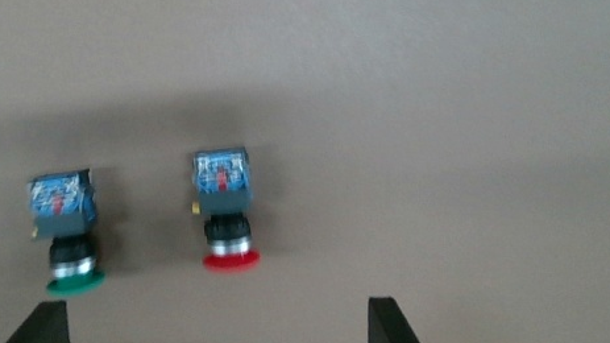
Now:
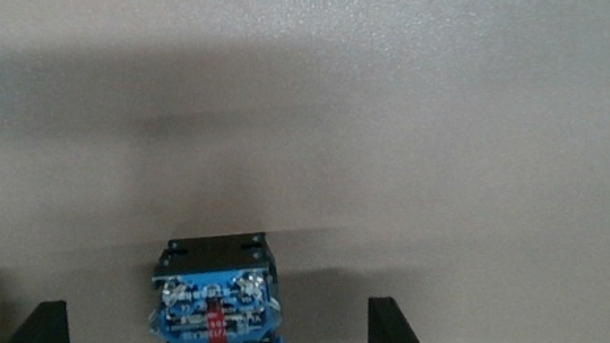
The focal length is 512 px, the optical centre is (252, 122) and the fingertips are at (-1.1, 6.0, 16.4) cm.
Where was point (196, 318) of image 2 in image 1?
[213, 176]
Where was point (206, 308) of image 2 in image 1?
[217, 171]
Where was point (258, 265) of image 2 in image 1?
[240, 153]
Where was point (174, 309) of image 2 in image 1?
[203, 172]
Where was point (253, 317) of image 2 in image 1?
[238, 175]
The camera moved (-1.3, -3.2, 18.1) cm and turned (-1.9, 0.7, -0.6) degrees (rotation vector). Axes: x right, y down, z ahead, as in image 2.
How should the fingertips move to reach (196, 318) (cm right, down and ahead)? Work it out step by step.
In image 1: (213, 176)
Lens distortion: small
Corrected for the turn = (213, 176) rotated by (1.9, -0.7, 0.6) degrees = (206, 158)
Shift in y = 158 - 318 = -160 px
Pixels from centre = 158 - 122 = 36 px
Depth = (focal length * move down - pixels from centre * move ahead) / shift = (512 * (-3.2) - 36 * 18.1) / (-160) = (-1638.4 - 651.6) / (-160) = -2290 / (-160) = 14.3 cm
Right of the camera = (x - centre x) * depth / focal length = (196 - 252) * 14.3 / 512 = -1.6 cm
Down from the camera = (y - centre y) * depth / focal length = (318 - 122) * 14.3 / 512 = 5.5 cm
Offset = (right, down, depth) - fingertips = (-1.6, 5.5, 14.3) - (-1.1, 6.0, 16.4) = (-0.5, -0.5, -2.1) cm
If I closed now, would that point be between the fingertips? yes
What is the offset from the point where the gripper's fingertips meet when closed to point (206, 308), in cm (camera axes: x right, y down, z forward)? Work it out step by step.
In image 1: (217, 171)
Lens distortion: small
Corrected for the turn = (217, 171) rotated by (1.9, -0.7, 0.6) degrees = (210, 154)
Shift in y = 154 - 308 = -154 px
Pixels from centre = 154 - 122 = 32 px
Depth = (focal length * move down - pixels from centre * move ahead) / shift = (512 * (-3.2) - 32 * 18.1) / (-154) = (-1638.4 - 579.2) / (-154) = -2217.6 / (-154) = 14.4 cm
Right of the camera = (x - centre x) * depth / focal length = (206 - 252) * 14.4 / 512 = -1.3 cm
Down from the camera = (y - centre y) * depth / focal length = (308 - 122) * 14.4 / 512 = 5.2 cm
Offset = (right, down, depth) - fingertips = (-1.3, 5.2, 14.4) - (-1.1, 6.0, 16.4) = (-0.2, -0.8, -2.0) cm
If I closed now, would that point be between the fingertips? yes
